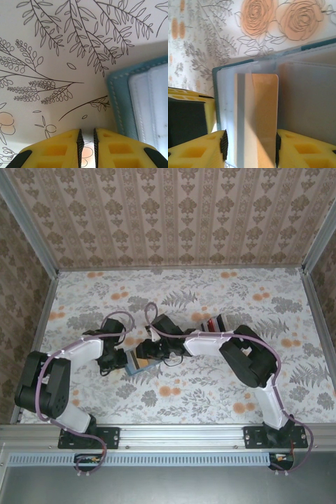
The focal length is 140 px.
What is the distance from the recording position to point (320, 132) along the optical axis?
8.6 cm

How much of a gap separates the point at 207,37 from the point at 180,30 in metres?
0.100

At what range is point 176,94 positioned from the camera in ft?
0.474

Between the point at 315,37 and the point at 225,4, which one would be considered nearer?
the point at 315,37

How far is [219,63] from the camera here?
0.522 ft

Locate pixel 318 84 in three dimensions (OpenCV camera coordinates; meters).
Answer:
(0.041, 0.000, 0.085)

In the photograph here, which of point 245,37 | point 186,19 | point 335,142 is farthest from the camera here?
point 186,19

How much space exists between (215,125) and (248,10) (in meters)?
0.123

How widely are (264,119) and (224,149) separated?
0.032m

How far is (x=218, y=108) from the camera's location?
0.150 m

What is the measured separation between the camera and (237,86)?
114mm

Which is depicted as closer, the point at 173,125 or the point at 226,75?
the point at 173,125

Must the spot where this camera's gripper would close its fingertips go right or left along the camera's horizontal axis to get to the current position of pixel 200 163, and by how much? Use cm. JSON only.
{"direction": "left", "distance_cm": 2.0}

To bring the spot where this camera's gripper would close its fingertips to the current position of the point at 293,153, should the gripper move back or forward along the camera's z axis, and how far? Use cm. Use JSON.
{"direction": "back", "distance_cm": 3.1}

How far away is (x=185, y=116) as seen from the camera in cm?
11.8

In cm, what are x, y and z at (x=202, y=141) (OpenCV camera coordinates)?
(-2.7, 3.1, 7.2)

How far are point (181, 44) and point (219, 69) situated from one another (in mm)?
133

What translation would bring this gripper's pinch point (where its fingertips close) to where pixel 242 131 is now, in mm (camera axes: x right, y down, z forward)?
(-7, 4, 20)

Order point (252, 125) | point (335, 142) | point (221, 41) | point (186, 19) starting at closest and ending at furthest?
1. point (335, 142)
2. point (252, 125)
3. point (221, 41)
4. point (186, 19)

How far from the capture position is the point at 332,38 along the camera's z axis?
3.02 inches

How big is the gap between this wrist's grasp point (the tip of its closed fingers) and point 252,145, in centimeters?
1.5

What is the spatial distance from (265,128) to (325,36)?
6.6 cm

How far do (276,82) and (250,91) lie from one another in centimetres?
2.3

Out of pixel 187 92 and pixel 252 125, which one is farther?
pixel 187 92

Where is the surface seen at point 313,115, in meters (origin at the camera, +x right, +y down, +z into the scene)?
(0.039, 0.020, 0.089)

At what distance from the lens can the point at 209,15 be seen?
0.165 metres

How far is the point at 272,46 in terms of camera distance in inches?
4.16
